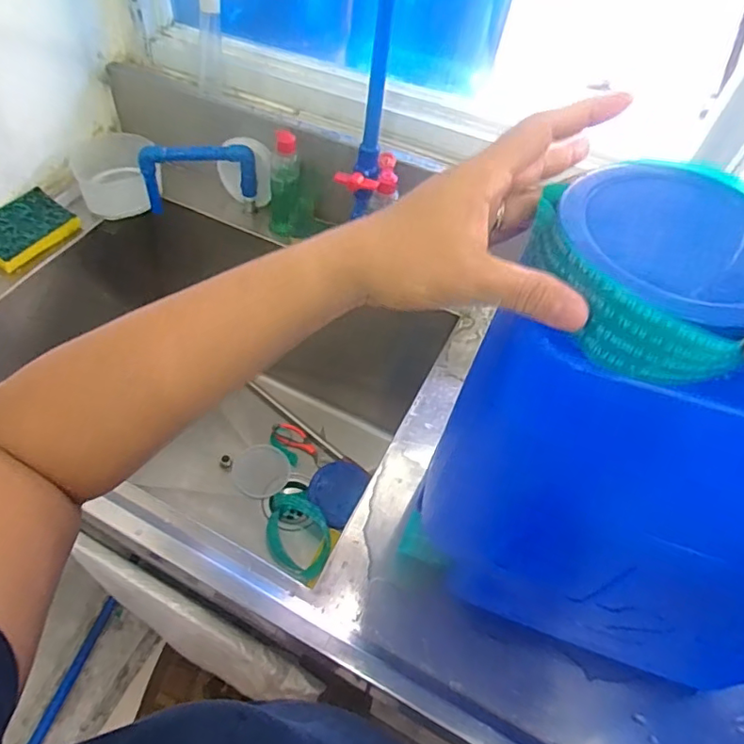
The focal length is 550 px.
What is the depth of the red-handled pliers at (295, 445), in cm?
112.0
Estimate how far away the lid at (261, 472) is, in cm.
107.0
